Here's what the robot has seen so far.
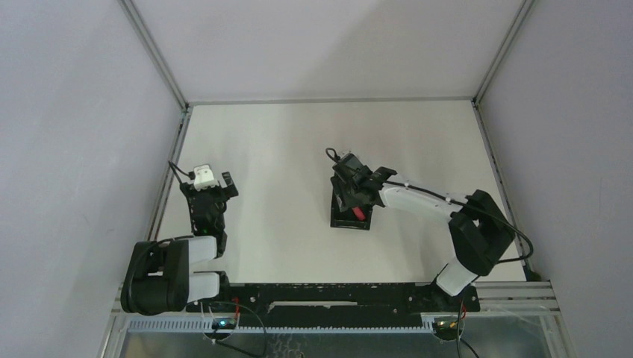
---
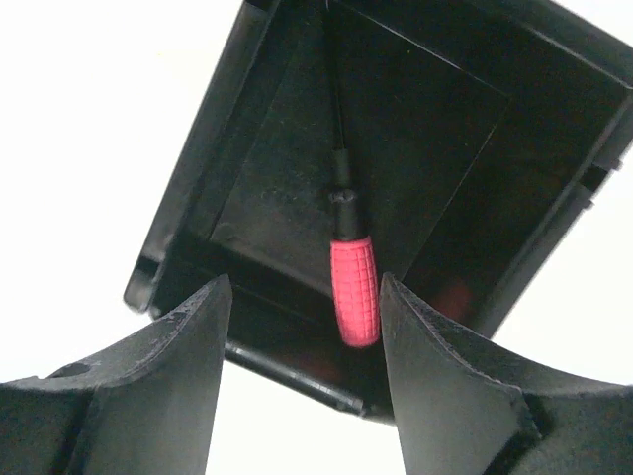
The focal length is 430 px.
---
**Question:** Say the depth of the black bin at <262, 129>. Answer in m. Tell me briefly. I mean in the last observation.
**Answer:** Close to 0.198 metres.

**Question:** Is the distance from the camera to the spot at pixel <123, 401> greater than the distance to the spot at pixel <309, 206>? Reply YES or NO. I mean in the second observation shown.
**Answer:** NO

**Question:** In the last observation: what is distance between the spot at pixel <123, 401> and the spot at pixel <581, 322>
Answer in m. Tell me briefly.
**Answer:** 0.242 metres or so.

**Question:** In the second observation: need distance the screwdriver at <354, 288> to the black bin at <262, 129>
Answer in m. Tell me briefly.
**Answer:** Around 0.086 metres.

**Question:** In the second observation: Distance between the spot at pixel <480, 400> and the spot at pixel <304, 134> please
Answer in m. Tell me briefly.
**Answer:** I get 0.158 metres.

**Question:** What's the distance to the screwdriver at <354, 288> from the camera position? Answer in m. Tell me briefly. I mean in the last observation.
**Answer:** Roughly 0.200 metres from the viewpoint.

